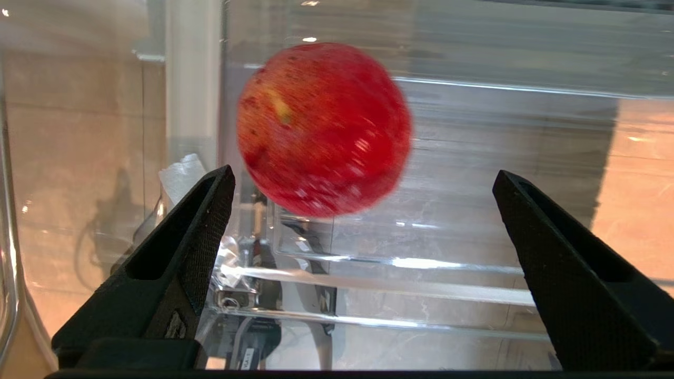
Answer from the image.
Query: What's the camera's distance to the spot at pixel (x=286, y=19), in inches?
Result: 10.1 in
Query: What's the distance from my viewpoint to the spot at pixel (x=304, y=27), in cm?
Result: 25.8 cm
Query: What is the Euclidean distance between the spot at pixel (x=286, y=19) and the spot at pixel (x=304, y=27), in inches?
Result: 0.6 in
